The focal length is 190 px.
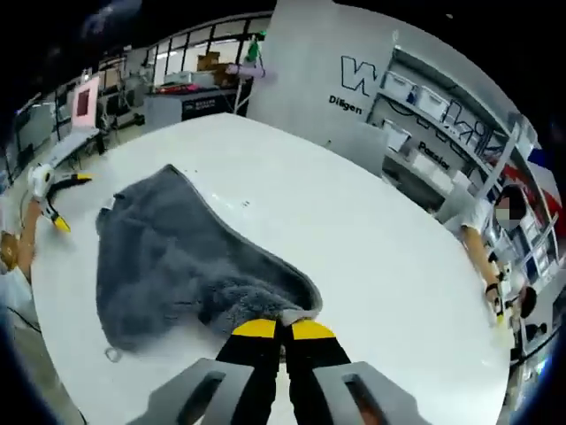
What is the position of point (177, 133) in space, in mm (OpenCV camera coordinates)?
(-469, -408, 646)

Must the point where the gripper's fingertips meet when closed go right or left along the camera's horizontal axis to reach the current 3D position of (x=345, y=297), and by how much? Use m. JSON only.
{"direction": "right", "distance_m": 0.100}

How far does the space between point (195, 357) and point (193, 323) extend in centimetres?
5.1

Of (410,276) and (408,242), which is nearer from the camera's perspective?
(410,276)

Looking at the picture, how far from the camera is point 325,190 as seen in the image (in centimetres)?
53.7

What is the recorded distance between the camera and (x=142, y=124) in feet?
8.58

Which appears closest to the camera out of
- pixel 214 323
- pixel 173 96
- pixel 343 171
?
pixel 214 323

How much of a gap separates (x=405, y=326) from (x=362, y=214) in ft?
1.07

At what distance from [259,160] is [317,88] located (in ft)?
6.90

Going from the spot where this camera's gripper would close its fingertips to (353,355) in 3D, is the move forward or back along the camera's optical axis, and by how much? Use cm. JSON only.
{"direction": "forward", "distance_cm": 10.4}

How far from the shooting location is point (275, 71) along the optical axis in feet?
6.39

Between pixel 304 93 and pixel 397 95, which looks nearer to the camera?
pixel 397 95

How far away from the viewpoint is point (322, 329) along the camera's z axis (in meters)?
0.09

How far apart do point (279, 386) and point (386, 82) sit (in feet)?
6.92

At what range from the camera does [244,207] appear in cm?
41.0

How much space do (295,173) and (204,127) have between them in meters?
0.53

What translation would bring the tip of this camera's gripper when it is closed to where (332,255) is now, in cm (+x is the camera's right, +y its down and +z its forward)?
(9.0, 0.5, 24.3)

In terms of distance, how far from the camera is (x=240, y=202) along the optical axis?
1.376 feet

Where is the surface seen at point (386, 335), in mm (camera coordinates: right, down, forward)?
(191, 203, 263)

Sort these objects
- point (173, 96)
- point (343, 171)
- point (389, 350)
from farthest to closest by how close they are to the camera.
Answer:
point (173, 96) > point (343, 171) > point (389, 350)

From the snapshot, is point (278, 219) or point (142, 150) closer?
point (278, 219)

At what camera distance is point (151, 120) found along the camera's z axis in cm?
188.7

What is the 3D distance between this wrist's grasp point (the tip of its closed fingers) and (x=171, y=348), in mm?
212

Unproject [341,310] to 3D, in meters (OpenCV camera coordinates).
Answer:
(0.100, 0.146, 0.288)

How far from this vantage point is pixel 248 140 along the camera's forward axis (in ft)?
2.26

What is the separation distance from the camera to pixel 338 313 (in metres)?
0.28

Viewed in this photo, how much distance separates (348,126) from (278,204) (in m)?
2.16
